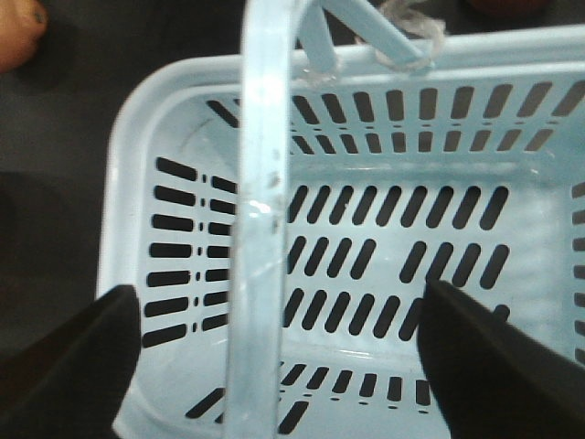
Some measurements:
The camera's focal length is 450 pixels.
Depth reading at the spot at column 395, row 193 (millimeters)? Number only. 348
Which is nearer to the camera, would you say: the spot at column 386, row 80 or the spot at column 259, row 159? spot at column 259, row 159
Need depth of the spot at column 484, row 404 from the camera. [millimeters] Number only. 90
